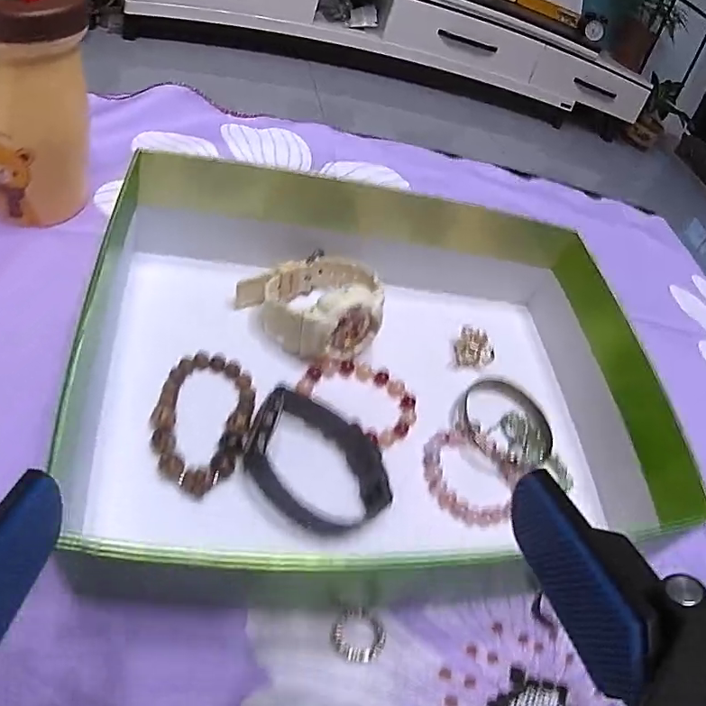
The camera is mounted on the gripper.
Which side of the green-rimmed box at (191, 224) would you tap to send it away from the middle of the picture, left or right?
Right.
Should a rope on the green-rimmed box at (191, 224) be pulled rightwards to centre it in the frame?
Yes.
